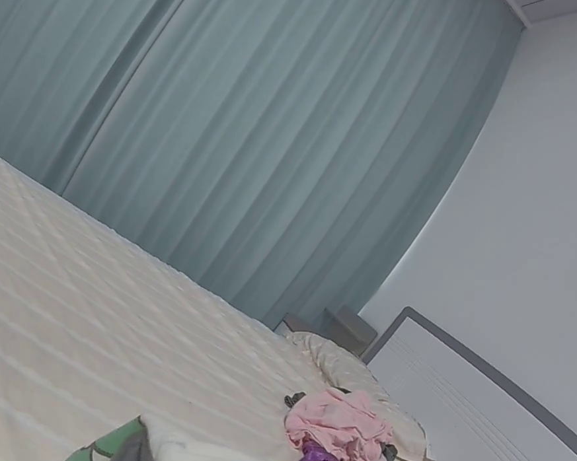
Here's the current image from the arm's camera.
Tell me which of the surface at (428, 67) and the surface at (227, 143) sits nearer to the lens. The surface at (227, 143)
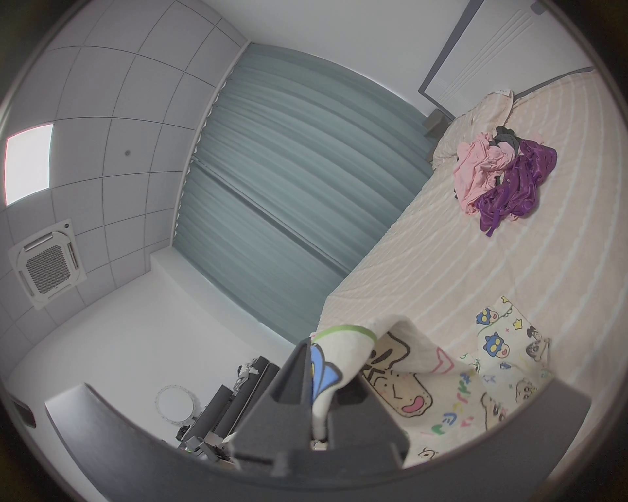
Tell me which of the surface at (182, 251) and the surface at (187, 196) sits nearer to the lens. The surface at (187, 196)
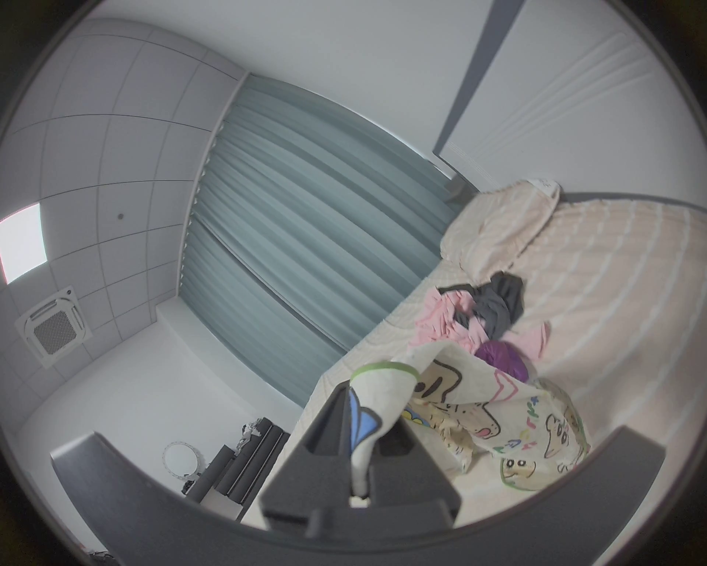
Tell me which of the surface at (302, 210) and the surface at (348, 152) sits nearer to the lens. The surface at (348, 152)
